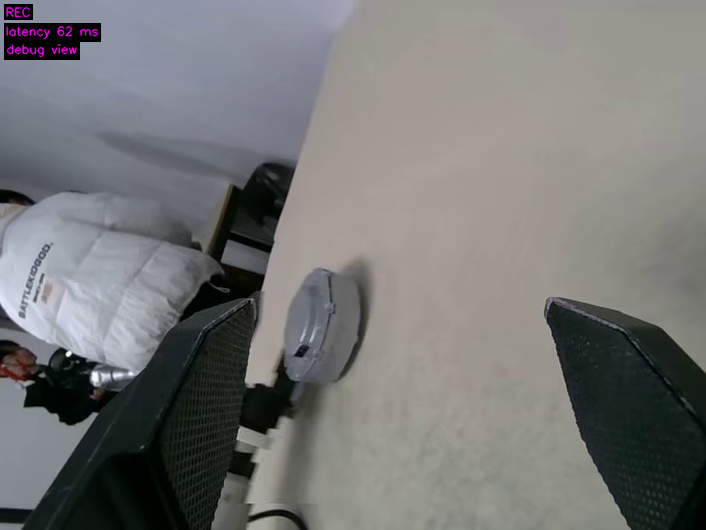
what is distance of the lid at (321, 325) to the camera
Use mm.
317 mm

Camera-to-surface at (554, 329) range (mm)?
99 mm

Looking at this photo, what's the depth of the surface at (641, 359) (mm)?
68 mm

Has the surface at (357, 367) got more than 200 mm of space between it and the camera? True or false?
True

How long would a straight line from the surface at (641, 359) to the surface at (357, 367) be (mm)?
251 mm

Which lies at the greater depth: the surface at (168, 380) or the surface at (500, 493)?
The surface at (500, 493)

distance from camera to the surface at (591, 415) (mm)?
85 mm

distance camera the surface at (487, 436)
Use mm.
190 mm

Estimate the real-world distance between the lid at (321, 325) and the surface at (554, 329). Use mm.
229 mm

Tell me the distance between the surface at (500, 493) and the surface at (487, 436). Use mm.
23 mm

